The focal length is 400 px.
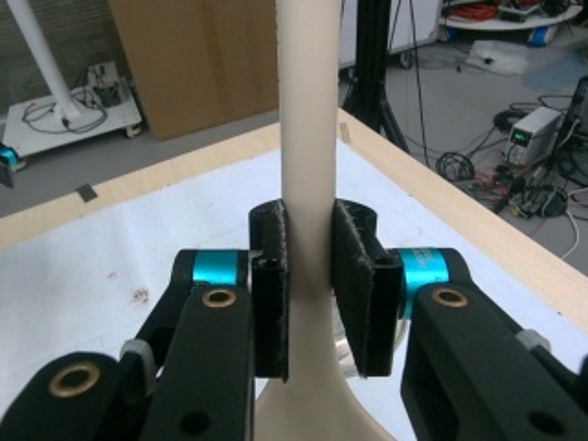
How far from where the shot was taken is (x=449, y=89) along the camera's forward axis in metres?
2.134

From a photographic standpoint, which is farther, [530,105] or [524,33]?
[524,33]

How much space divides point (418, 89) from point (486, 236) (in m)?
1.900

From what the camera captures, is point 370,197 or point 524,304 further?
point 370,197

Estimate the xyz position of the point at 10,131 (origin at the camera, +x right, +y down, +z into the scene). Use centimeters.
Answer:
(-142.3, -44.8, 189.9)

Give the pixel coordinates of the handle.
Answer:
(305, 118)

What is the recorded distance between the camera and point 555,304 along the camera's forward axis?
38.5 centimetres

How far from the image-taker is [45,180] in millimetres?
1692

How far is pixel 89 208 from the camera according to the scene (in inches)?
21.70

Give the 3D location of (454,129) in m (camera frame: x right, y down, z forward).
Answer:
(0.723, -0.412, 1.850)

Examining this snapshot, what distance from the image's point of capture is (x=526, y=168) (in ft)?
5.070

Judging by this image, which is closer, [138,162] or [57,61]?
[138,162]

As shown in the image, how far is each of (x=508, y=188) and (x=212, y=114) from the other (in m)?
1.312

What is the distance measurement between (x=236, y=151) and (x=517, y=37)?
2581 millimetres

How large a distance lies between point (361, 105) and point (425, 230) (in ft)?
3.729

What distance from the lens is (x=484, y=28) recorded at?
237.1 centimetres

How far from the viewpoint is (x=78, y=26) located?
2.002 metres

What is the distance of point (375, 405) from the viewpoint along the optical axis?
1.041 feet
